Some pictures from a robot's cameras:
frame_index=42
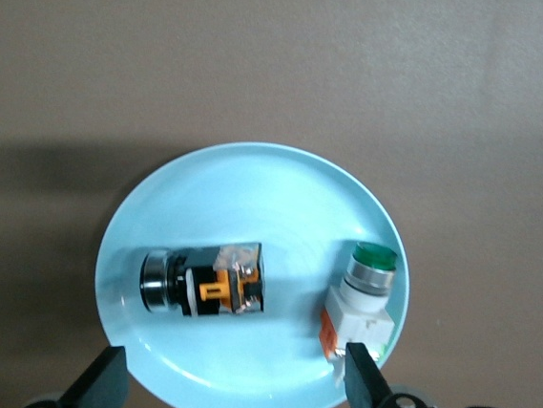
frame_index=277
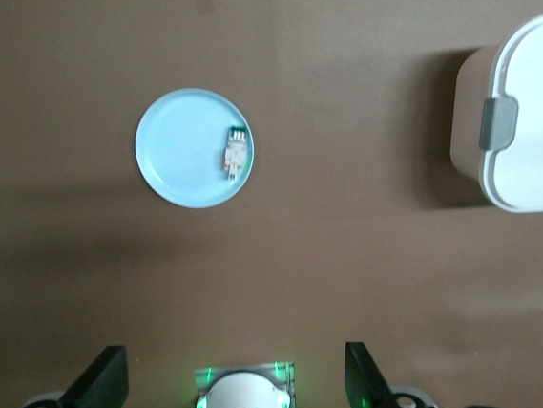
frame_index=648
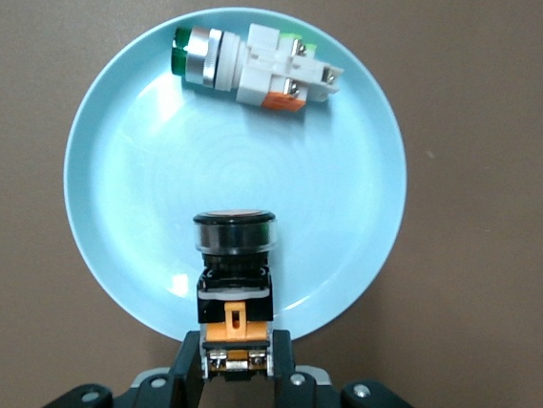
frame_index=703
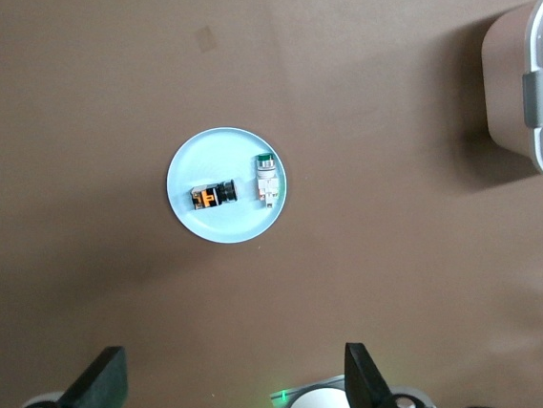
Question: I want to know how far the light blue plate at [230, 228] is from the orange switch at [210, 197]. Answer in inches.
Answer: 2.8 inches.

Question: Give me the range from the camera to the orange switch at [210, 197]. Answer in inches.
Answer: 22.3 inches.

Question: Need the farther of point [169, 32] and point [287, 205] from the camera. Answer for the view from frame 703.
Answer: Point [287, 205].

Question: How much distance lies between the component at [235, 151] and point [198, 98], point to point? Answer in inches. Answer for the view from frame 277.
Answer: 3.9 inches.

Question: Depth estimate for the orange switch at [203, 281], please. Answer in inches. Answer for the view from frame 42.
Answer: 7.7 inches.

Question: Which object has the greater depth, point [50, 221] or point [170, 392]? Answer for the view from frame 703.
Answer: Point [170, 392].

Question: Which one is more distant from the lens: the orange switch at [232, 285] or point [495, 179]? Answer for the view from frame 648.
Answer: Point [495, 179].

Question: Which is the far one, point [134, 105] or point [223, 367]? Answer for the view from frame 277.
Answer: Point [223, 367].

